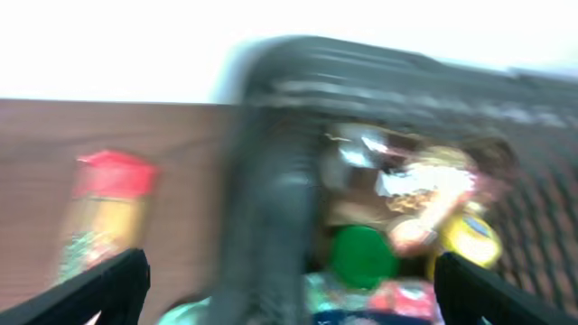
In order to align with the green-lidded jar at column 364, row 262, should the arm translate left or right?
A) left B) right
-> B
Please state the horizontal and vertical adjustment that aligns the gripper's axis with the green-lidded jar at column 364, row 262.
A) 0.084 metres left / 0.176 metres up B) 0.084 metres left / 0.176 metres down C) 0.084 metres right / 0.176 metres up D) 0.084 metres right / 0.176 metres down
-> D
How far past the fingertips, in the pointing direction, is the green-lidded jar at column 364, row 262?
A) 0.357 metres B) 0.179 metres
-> B
